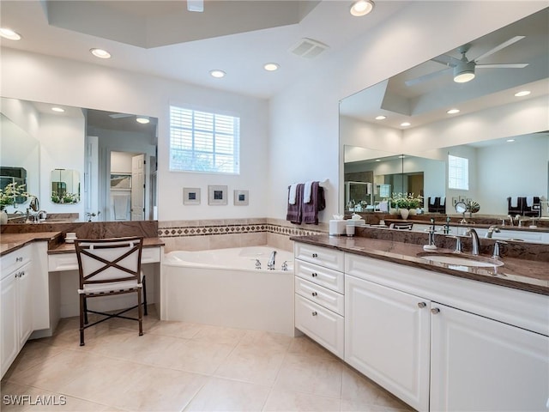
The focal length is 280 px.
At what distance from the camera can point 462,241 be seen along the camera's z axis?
5.64 feet

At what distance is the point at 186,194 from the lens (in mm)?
3285

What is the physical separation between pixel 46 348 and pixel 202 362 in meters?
1.30

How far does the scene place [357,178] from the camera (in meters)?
2.49

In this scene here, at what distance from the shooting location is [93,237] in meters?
2.85

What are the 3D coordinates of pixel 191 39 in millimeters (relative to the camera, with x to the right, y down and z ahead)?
(-721, -1446, 2396)

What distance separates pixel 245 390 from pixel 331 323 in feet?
2.30

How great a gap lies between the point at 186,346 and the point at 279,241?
5.43ft

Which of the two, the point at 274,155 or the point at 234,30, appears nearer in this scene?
the point at 234,30

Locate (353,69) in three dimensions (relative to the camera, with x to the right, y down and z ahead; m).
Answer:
(0.71, -1.21, 2.45)

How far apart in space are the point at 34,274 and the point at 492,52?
355 cm

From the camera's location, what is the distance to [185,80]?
3.19 meters

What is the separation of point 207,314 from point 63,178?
195cm

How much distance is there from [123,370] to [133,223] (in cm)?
155

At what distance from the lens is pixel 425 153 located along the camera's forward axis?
78.0 inches

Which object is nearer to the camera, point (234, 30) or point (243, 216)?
point (234, 30)

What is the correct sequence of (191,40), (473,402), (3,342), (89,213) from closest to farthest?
(473,402) → (3,342) → (191,40) → (89,213)

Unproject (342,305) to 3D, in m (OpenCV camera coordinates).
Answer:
(0.46, 0.67, 1.84)

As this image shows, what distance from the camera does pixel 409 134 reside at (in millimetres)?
2076

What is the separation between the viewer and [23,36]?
2316 millimetres

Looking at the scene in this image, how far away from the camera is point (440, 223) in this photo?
6.23 feet

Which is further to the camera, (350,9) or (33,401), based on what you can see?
(350,9)

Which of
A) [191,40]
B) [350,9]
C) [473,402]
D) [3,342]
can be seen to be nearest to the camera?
[473,402]
